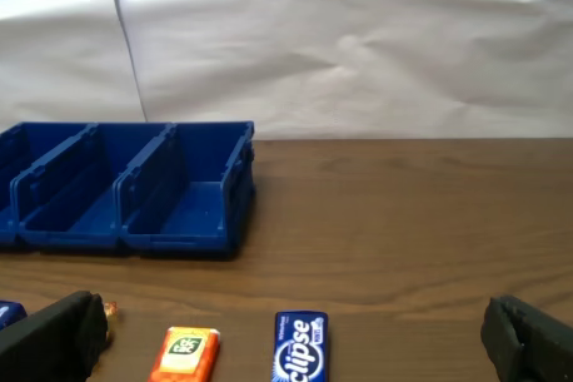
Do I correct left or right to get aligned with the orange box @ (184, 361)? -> It's left for the orange box @ (184, 361).
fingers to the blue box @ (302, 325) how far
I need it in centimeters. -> 20.5 centimeters.
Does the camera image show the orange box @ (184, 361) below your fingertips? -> Yes.
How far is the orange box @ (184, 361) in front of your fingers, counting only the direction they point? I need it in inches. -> Approximately 4.2 inches.
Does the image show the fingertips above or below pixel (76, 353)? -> In the image, the fingertips are above pixel (76, 353).
